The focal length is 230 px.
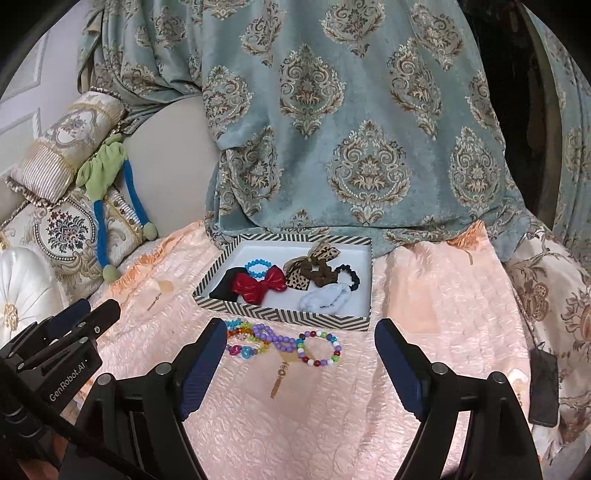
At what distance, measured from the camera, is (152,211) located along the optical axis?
792 millimetres

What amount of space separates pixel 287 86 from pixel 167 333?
60.7cm

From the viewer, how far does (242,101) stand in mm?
521

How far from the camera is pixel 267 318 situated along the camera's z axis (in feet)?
1.26

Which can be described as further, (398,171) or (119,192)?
(119,192)

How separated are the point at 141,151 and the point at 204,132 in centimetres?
34.4

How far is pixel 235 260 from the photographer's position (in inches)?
21.57

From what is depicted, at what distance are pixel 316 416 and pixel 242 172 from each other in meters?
0.58

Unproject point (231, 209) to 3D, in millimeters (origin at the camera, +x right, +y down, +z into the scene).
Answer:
(-187, -149, 614)

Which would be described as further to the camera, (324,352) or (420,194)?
(420,194)

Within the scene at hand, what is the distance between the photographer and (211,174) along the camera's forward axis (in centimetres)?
66.0

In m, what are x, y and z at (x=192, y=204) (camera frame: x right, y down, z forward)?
(-0.375, -0.206, 0.738)

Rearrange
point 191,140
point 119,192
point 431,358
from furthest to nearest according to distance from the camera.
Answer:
point 119,192 → point 191,140 → point 431,358

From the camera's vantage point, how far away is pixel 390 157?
0.49 m

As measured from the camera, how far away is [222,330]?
10.2 centimetres

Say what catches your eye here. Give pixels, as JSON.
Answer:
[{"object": "multicoloured ring", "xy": [320, 349]}]

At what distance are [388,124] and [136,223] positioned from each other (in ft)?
3.14

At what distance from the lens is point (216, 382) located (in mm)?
288
